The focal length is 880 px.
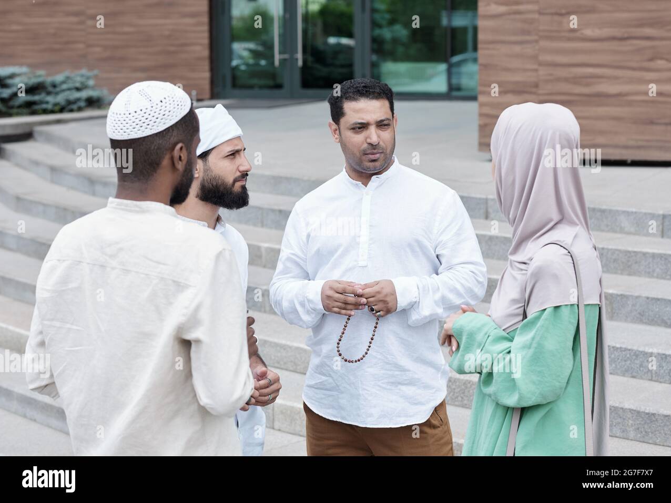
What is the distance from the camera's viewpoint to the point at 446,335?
2874 millimetres

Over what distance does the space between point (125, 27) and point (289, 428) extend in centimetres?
1233

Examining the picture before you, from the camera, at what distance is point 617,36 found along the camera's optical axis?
25.8ft

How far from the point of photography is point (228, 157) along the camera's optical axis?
3.29 metres

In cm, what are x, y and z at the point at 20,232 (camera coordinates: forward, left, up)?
(816, 291, 18)

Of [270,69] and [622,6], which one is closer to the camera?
[622,6]

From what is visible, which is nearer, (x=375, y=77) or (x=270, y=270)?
(x=270, y=270)

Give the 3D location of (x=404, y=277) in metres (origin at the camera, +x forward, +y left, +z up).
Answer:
(3.10, -0.24, -0.09)

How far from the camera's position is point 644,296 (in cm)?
518

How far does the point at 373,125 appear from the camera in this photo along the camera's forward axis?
3222 mm

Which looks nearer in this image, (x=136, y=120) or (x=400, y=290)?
(x=136, y=120)

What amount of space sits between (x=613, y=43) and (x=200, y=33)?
927cm

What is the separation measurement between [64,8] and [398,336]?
581 inches

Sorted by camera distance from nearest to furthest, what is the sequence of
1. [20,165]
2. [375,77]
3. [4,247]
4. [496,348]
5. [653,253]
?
1. [496,348]
2. [653,253]
3. [4,247]
4. [20,165]
5. [375,77]

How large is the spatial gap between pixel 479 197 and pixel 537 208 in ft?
13.8

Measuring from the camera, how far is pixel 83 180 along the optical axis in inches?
361

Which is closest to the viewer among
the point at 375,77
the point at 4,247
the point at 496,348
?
the point at 496,348

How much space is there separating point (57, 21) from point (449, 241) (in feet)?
48.5

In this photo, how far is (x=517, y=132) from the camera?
2.61m

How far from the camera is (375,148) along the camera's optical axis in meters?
3.19

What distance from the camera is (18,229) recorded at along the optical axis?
834 cm

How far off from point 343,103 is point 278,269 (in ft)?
2.20

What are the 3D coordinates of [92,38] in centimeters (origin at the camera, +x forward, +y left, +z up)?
(1601, 441, 388)
